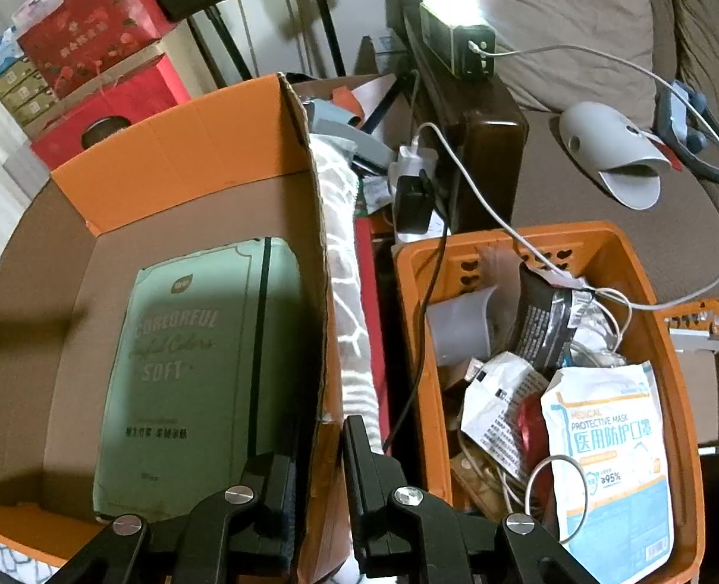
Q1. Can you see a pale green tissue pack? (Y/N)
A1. Y

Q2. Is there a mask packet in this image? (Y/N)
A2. Y

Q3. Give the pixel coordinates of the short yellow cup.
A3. not in frame

